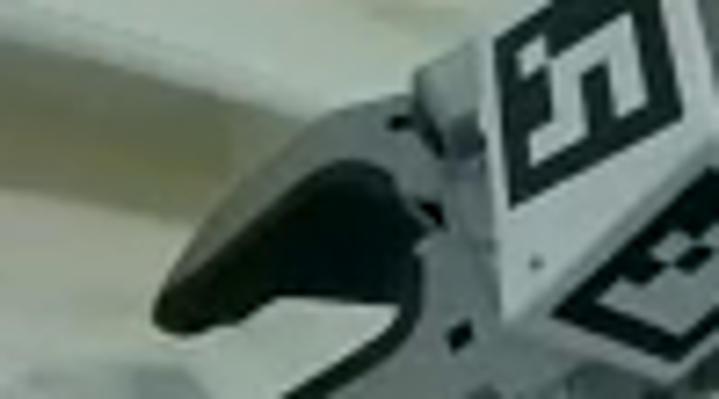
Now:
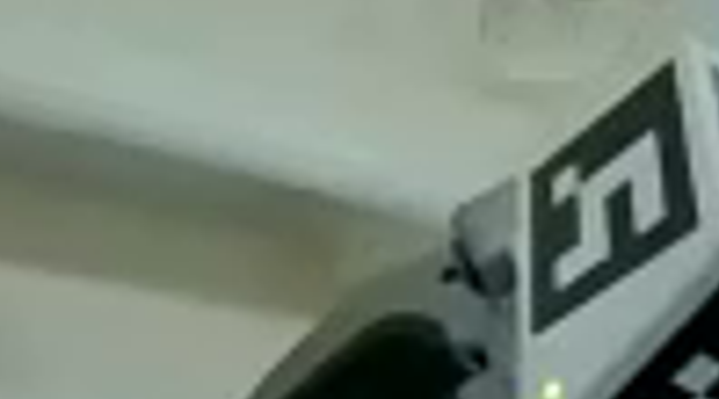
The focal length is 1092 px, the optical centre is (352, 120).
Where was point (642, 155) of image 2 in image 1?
[617, 37]
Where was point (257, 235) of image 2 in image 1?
[179, 150]
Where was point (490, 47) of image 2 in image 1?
out of view
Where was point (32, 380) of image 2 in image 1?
out of view
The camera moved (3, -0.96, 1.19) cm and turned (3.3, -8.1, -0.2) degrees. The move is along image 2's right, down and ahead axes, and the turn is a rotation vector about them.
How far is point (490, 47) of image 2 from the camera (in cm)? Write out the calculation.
Same point in image 1: out of view, so can't triangulate
Depth by eye ≈ 56.2 cm
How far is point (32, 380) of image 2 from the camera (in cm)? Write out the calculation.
Same point in image 1: out of view, so can't triangulate
Depth by eye ≈ 35.9 cm
